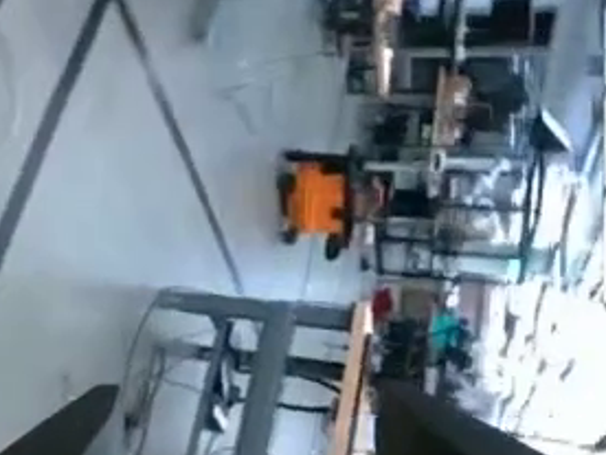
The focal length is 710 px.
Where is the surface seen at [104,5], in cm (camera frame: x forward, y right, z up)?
(231.3, -65.5, 72.6)

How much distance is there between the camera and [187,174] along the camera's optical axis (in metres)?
3.082

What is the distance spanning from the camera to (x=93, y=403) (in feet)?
0.295

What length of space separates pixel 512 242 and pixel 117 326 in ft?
9.494

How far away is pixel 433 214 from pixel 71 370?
3044 millimetres

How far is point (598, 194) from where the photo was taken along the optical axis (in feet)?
14.147

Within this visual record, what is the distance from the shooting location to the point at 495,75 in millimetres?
4380

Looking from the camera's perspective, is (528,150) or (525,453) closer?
(525,453)

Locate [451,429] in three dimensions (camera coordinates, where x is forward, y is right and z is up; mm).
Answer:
(87, 17, -24)

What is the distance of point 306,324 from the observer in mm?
2769

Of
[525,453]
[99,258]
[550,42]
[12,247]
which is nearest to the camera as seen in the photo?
[525,453]

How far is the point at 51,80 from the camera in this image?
2040mm

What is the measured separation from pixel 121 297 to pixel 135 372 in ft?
1.058

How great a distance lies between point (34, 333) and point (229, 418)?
1073 millimetres

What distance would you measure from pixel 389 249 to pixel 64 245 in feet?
9.858

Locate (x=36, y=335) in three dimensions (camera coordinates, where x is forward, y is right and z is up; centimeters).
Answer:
(199.4, -79.1, -31.8)

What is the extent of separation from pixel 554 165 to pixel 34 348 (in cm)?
341.9

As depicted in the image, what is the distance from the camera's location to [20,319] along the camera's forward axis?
191.7cm

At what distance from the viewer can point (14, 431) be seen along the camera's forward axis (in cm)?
189.4

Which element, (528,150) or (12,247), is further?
(528,150)

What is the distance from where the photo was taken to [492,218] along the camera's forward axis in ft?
15.290

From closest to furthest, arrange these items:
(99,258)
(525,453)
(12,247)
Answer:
1. (525,453)
2. (12,247)
3. (99,258)
